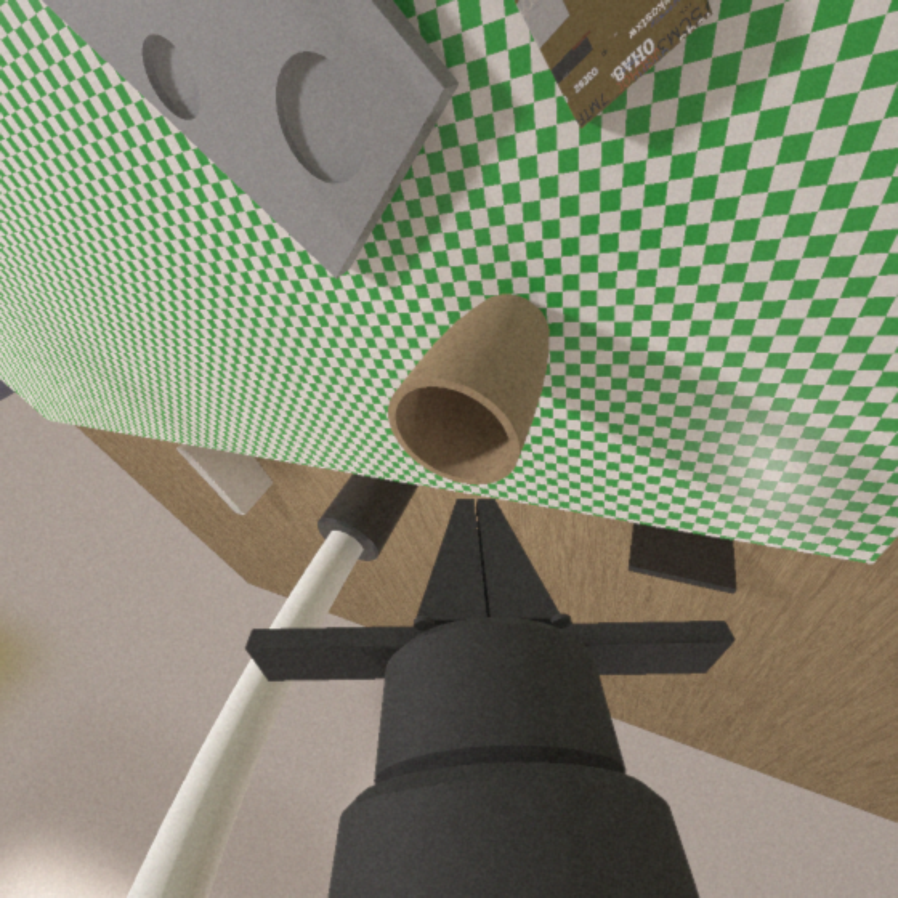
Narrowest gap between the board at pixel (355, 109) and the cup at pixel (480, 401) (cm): 6.7 centimeters
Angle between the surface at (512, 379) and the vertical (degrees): 1°
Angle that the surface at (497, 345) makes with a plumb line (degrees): 2°
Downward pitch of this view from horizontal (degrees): 38°
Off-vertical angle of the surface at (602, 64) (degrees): 90°
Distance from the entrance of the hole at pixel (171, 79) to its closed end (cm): 0.6 centimeters
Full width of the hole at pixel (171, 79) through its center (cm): 3.1 centimeters
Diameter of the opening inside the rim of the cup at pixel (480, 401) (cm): 5.6 centimeters
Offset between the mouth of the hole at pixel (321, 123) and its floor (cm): 0.5 centimeters
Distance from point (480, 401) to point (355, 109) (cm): 14.4 centimeters
